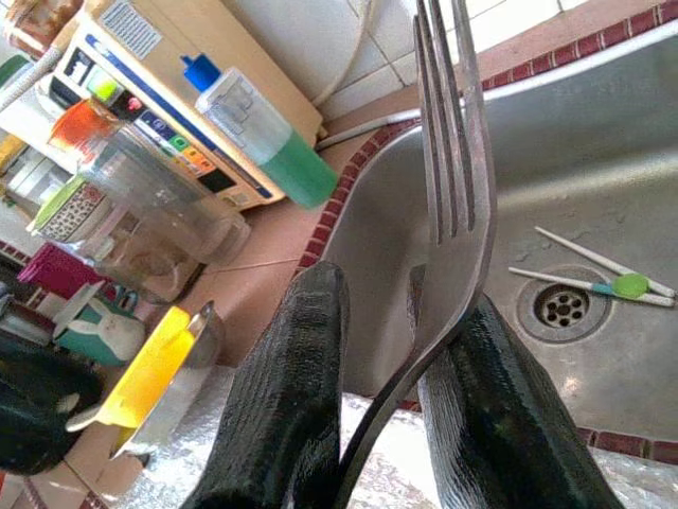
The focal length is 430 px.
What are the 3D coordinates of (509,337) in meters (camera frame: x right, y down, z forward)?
(0.027, 0.014, 0.068)

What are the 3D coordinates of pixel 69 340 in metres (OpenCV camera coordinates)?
(-0.345, 0.117, 0.544)

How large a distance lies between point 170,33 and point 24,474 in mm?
558

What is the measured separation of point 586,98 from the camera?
37.0 cm

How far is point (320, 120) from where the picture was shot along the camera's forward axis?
1.911 feet

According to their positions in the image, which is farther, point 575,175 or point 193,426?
point 575,175

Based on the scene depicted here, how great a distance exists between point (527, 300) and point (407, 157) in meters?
0.20

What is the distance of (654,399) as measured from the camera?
1.053 ft

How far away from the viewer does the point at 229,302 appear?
499 mm

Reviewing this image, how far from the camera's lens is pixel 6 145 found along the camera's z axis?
750 millimetres

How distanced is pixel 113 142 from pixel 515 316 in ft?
1.57

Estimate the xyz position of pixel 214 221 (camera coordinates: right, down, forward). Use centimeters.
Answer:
(-16.4, -3.8, 56.5)

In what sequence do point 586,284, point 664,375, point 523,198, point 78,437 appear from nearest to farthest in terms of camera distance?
point 664,375
point 586,284
point 523,198
point 78,437

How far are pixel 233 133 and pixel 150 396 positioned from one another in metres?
0.26

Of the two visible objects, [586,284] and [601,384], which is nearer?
[601,384]

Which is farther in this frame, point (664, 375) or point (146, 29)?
point (146, 29)

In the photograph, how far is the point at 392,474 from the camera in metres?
0.22

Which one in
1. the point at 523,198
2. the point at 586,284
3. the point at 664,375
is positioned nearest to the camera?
the point at 664,375

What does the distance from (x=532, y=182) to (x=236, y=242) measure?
366 mm

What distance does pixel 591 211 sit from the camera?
0.43 metres

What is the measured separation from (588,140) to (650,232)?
4.00 inches

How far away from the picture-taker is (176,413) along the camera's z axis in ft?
1.12

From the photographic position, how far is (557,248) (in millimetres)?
437
